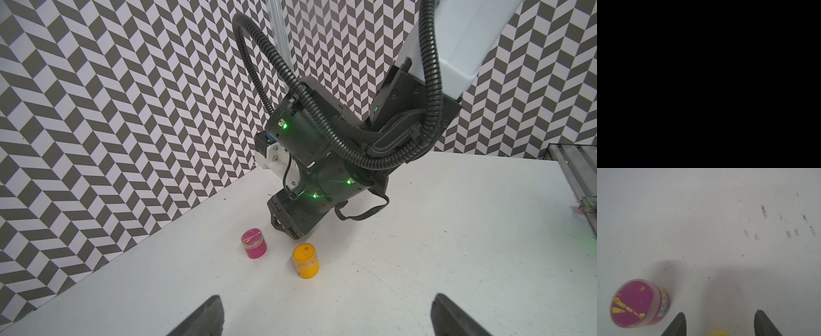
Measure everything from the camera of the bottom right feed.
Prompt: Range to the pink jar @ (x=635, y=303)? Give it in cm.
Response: 9.8

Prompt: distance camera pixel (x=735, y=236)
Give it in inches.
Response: 6.4

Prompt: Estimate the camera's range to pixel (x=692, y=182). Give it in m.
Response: 0.221

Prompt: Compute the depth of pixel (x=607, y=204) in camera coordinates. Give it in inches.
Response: 8.2

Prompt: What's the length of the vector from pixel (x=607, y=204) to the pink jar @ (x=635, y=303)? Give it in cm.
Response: 19.1

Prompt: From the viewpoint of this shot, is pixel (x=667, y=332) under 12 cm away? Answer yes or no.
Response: yes

